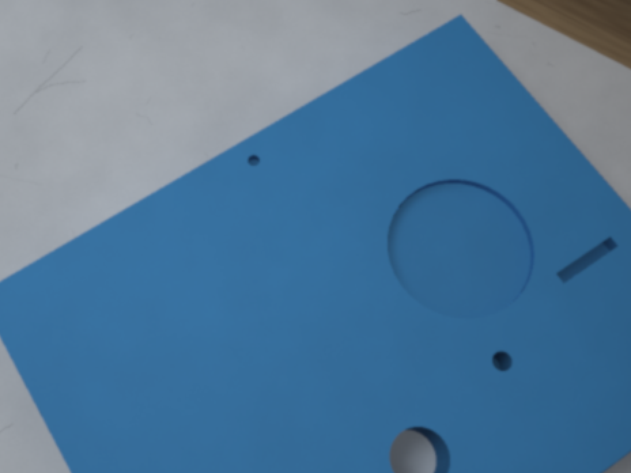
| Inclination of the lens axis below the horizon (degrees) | 71 |
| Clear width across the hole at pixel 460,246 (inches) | 2.1 |
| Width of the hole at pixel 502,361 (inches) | 0.3 |
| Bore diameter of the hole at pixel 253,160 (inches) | 0.2 |
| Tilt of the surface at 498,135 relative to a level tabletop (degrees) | 0 |
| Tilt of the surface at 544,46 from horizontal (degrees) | 0 |
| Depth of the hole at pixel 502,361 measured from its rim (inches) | 0.5 |
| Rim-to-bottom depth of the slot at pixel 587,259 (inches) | 0.3 |
